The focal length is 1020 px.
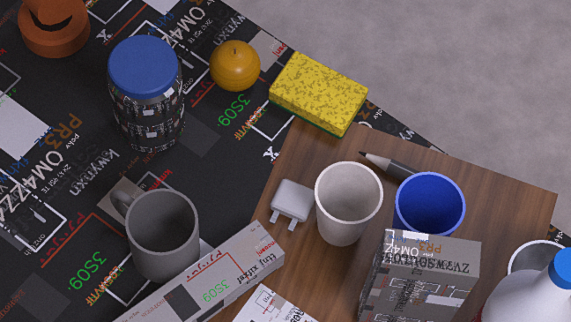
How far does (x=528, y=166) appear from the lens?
7.240 ft

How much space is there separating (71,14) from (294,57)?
0.258 meters

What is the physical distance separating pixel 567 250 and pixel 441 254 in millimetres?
134

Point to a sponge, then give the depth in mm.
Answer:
(317, 94), 1169 mm

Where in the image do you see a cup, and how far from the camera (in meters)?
(346, 201), 1.126 meters

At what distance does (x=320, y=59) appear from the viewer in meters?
2.298

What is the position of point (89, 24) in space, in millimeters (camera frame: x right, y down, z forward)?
(-232, -162, 1213)

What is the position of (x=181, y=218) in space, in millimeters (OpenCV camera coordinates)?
(-111, 62, 1097)

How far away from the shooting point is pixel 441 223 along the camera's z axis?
1.096 meters

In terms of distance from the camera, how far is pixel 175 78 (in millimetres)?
1059

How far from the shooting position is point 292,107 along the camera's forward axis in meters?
1.173

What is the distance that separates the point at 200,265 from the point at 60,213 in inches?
6.92

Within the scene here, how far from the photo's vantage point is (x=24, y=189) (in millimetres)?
1130

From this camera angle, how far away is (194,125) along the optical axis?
1175 mm

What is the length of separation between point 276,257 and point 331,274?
7.3cm

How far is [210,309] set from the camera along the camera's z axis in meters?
1.046
